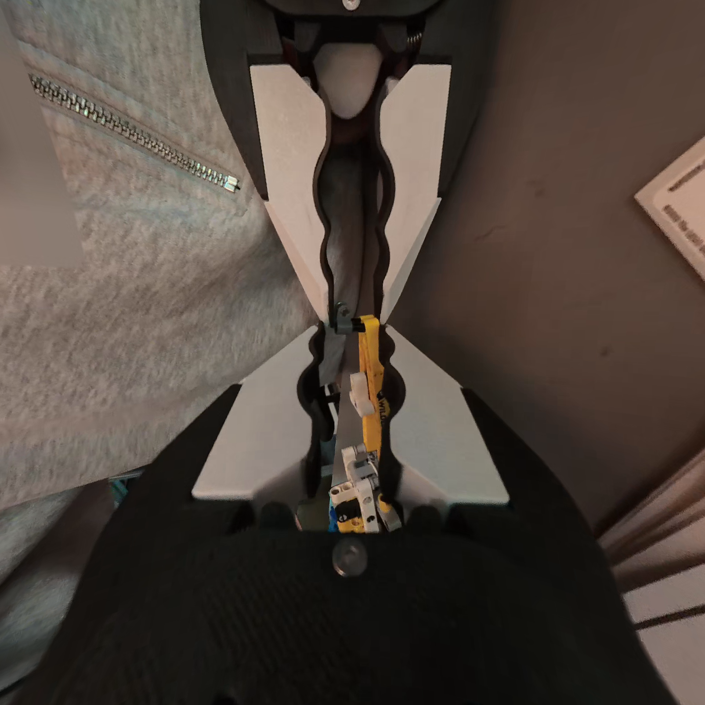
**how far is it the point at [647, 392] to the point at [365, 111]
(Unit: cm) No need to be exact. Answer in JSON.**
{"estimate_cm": 16}

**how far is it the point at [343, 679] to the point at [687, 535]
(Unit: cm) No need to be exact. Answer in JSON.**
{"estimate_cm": 8}

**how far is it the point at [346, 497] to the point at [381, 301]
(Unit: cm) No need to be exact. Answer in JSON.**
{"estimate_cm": 13}

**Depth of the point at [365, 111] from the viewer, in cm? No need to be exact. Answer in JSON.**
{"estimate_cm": 14}

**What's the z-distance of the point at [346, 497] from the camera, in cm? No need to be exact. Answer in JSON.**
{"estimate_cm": 19}

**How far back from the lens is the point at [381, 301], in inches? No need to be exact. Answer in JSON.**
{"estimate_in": 6}

